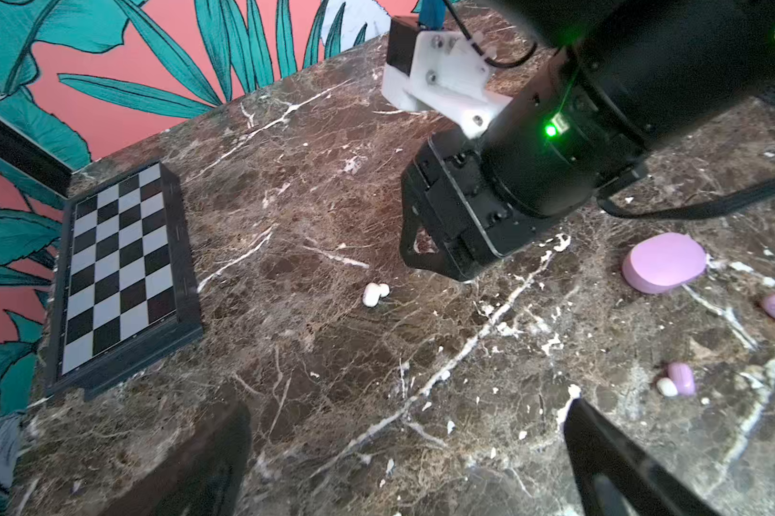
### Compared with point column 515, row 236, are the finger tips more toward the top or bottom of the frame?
The finger tips are nearer the bottom of the frame than point column 515, row 236.

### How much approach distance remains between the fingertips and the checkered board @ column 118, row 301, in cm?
I'd say 20.4 cm.

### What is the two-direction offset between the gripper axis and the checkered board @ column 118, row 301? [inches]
Shift 11.2 in to the left and 4.6 in down.

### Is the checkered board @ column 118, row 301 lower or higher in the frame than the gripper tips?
In the frame, the checkered board @ column 118, row 301 appears higher than the gripper tips.

